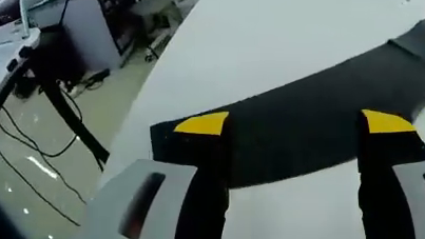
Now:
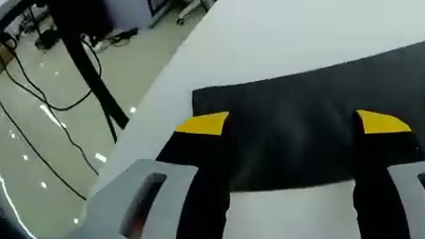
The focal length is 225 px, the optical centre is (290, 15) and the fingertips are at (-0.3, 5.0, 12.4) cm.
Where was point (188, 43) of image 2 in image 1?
[155, 72]
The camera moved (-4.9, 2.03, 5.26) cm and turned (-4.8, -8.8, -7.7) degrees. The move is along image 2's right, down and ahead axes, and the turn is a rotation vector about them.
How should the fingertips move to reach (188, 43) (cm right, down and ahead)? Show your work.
In image 1: (155, 72)
Lens distortion: too large to triangulate
Estimated depth ~ 23.0 cm
Right of the camera ~ -11.3 cm
Down from the camera ~ 3.2 cm
From the fingertips = (right, down, depth) - fingertips = (-11.3, 3.2, 23.0) - (-0.3, 5.0, 12.4) = (-11.0, -1.8, 10.6) cm
Is that point where the fingertips would close? no
